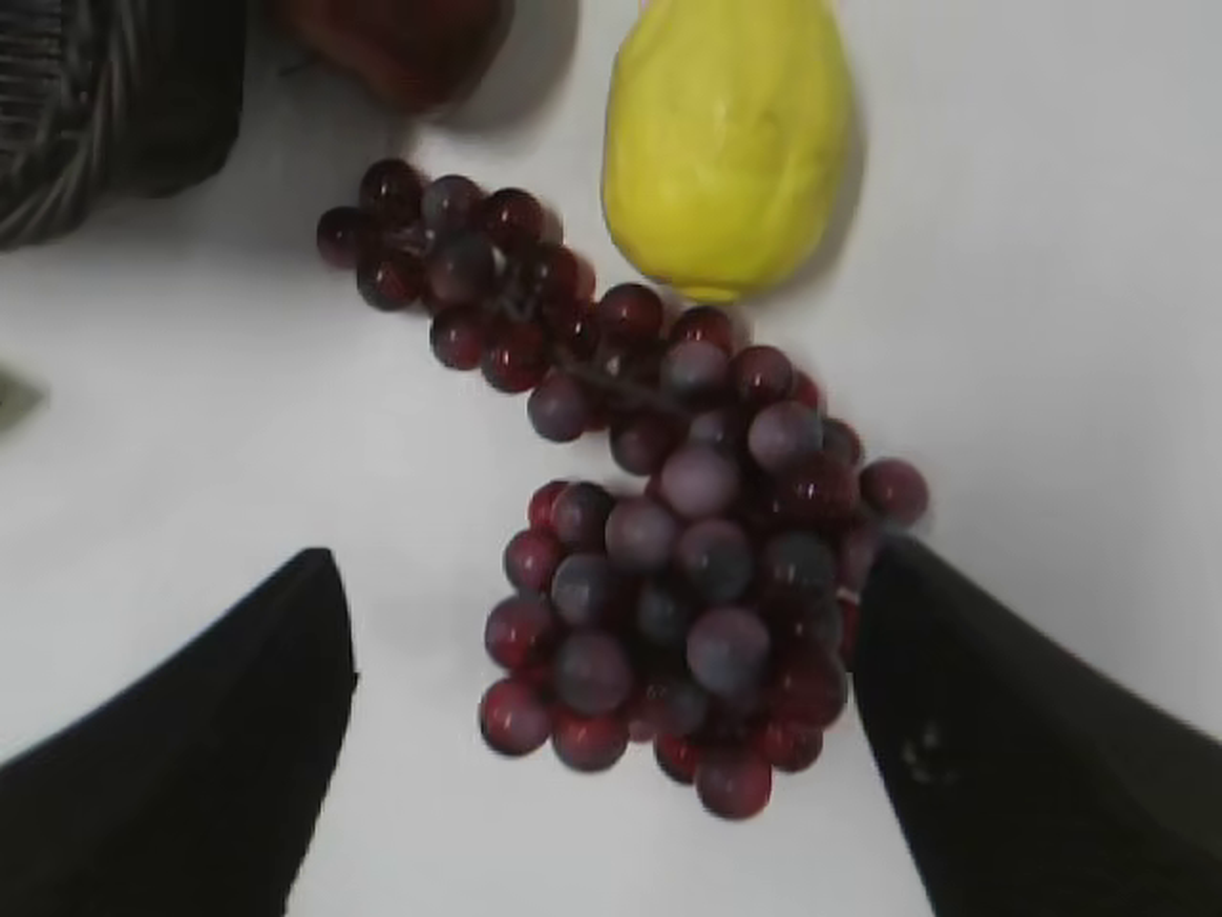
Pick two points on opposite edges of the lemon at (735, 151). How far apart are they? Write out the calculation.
True span ≈ 6.1 cm
Edges: (604, 151), (848, 151)
Apparent span = 848 − 604 = 244 px
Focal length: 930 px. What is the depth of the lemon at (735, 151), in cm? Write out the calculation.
Depth = focal length × true span ÷ apparent span = 930 × 6.1 ÷ 244 = 23.2 cm
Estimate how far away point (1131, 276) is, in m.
0.27
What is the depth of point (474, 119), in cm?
28.6
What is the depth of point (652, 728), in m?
0.22
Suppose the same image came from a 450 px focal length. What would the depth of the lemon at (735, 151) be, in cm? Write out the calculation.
Depth = focal length × true span ÷ apparent span = 450 × 6.1 ÷ 244 = 11.2 cm
